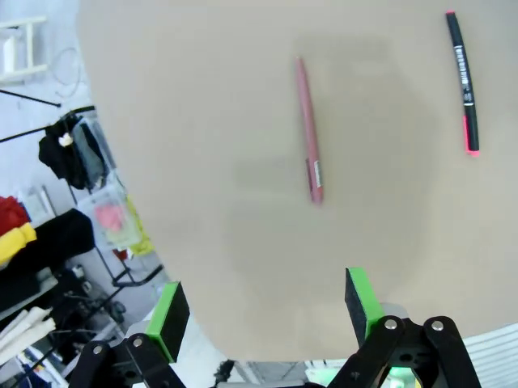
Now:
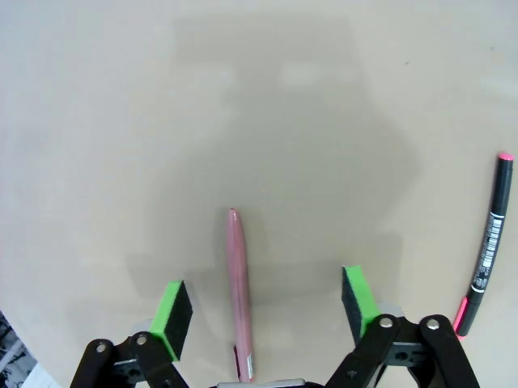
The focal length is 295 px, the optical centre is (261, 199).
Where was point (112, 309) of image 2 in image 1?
[227, 146]
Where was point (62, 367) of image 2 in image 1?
[174, 233]
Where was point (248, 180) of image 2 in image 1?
[303, 42]
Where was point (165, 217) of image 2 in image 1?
[262, 70]
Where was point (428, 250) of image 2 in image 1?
[418, 74]
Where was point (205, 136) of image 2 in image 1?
[280, 24]
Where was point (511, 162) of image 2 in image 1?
[452, 13]
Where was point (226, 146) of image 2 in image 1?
[290, 28]
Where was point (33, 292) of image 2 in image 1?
[166, 154]
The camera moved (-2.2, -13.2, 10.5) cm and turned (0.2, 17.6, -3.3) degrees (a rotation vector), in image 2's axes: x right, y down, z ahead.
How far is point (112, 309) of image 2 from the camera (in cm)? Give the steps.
In image 1: (227, 146)
Lens distortion: too large to triangulate
Depth ≈ 17.0 cm
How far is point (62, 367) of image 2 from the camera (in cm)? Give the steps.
In image 1: (174, 233)
Lens distortion: too large to triangulate
Depth ≈ 21.0 cm
